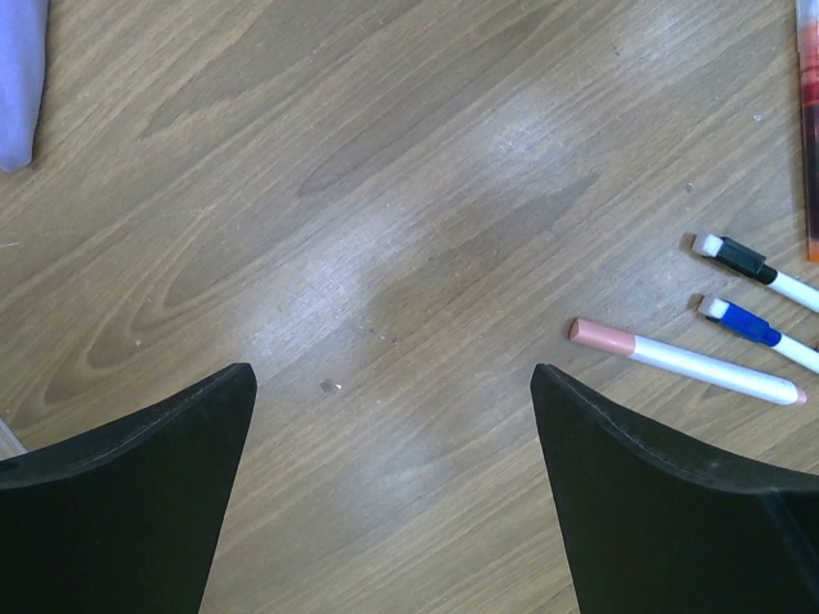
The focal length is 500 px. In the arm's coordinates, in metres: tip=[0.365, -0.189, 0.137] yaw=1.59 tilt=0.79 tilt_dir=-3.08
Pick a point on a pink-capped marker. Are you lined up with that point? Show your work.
Pink-capped marker: pixel (686, 363)
Spot straight below the gripper: (410, 329)
Offset right in the picture ≈ 0.142 m
Offset up in the picture ≈ -0.016 m
Picture right, in the arm's axes = (cos(yaw), sin(yaw)) = (cos(1.59), sin(1.59)) = (-0.019, 1.000)
Picture up, in the arm's axes = (-sin(yaw), cos(yaw)) = (-1.000, -0.019)
Move = offset right * picture right + offset up * picture up = 0.142 * (-0.019, 1.000) + (-0.016) * (-1.000, -0.019) = (0.013, 0.142) m
New position = tip + move = (0.365, -0.189) + (0.013, 0.142) = (0.378, -0.047) m
Length of the move = sqrt(0.013^2 + 0.142^2) = 0.143 m
Lined up (within 0.02 m)? 0.143 >= 0.02, so no
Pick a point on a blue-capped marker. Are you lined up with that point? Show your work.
Blue-capped marker: pixel (718, 310)
Spot straight below the gripper: (410, 329)
Offset right in the picture ≈ 0.153 m
Offset up in the picture ≈ 0.012 m
Picture right, in the arm's axes = (cos(yaw), sin(yaw)) = (cos(1.59), sin(1.59)) = (-0.019, 1.000)
Picture up, in the arm's axes = (-sin(yaw), cos(yaw)) = (-1.000, -0.019)
Move = offset right * picture right + offset up * picture up = 0.153 * (-0.019, 1.000) + 0.012 * (-1.000, -0.019) = (-0.015, 0.153) m
New position = tip + move = (0.365, -0.189) + (-0.015, 0.153) = (0.350, -0.036) m
Length of the move = sqrt((-0.015)^2 + 0.153^2) = 0.154 m
Lined up (within 0.02 m)? 0.154 >= 0.02, so no
